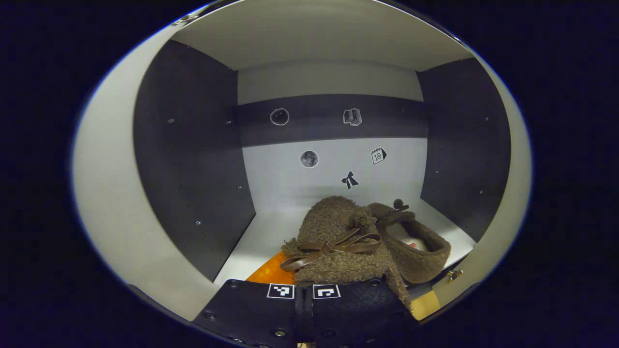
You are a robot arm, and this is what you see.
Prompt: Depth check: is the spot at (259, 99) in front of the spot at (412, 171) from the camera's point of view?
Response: Yep

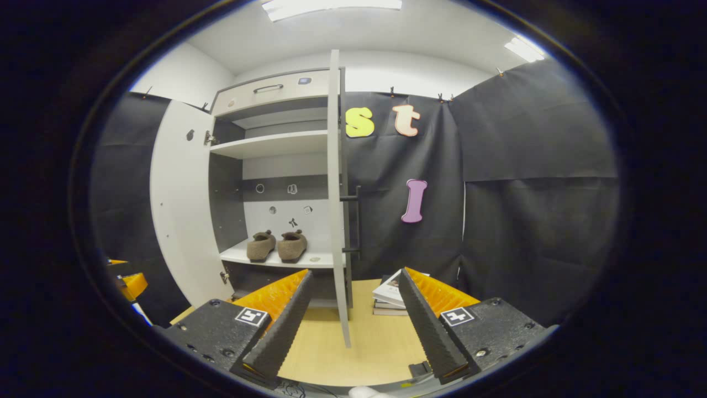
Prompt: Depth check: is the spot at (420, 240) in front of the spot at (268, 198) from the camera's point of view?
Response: Nope

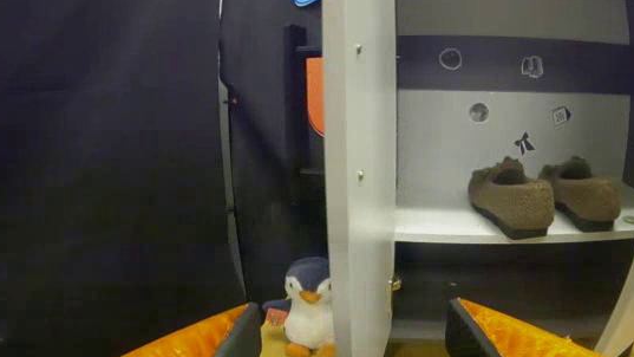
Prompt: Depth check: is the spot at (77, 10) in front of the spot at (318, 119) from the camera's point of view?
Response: Yep

